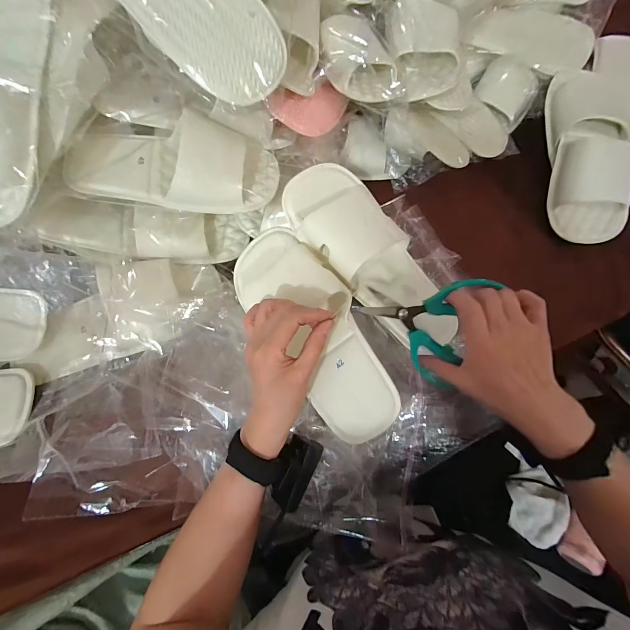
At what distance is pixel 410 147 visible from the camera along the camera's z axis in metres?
0.462

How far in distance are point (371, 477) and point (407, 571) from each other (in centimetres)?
9.0

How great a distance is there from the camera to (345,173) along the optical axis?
0.403 metres

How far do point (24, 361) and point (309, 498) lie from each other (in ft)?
1.217

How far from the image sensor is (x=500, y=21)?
0.554 m

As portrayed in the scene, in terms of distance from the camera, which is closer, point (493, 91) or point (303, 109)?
point (303, 109)

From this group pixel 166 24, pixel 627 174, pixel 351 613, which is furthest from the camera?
pixel 627 174

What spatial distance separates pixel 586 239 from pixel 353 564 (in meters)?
0.537

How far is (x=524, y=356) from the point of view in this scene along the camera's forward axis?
11.18 inches

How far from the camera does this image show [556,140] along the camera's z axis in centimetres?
50.3

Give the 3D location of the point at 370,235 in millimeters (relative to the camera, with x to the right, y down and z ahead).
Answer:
(66, -93, 374)

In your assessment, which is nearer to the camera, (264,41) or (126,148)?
(264,41)

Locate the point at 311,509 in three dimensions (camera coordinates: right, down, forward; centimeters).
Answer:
(-0.4, 21.4, 33.2)

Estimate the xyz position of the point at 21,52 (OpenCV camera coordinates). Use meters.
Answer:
(-0.276, -0.245, 0.302)

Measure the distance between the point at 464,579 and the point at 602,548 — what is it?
0.174 m

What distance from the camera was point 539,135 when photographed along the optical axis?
0.544 meters

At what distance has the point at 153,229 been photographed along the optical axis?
0.397 metres

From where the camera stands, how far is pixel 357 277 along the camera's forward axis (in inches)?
15.80

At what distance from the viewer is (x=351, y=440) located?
35.2 cm

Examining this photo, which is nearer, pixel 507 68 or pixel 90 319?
pixel 90 319

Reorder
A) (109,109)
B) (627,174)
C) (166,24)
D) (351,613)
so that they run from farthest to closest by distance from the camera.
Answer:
(627,174) → (109,109) → (166,24) → (351,613)

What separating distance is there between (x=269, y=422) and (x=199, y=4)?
1.322 feet

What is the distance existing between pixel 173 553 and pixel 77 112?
441 mm
